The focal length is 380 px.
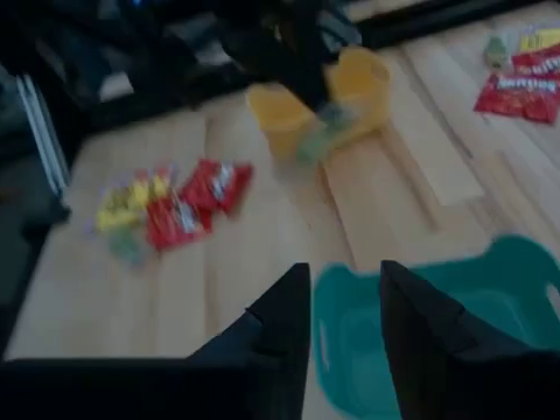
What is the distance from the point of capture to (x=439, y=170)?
37.1 centimetres

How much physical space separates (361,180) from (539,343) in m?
0.211

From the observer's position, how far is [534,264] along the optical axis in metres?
0.236

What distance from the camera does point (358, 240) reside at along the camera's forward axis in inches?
13.49

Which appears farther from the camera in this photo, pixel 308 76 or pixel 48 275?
pixel 48 275

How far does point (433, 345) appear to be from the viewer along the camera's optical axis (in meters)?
0.064

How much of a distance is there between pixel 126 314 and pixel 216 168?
0.578ft

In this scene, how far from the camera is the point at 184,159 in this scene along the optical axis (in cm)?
49.3

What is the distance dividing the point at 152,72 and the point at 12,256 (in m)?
0.359

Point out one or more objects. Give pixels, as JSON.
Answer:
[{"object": "teal tray", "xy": [471, 306]}]

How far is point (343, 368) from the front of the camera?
26.6 centimetres

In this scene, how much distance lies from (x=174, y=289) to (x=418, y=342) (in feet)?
1.050

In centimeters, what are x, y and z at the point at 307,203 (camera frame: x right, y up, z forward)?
(2.9, 0.7, 38.9)

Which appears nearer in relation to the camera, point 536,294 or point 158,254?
point 536,294

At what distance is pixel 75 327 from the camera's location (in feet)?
1.192

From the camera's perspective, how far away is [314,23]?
226mm

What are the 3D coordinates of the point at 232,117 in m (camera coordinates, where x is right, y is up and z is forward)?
(-0.064, 0.128, 0.528)
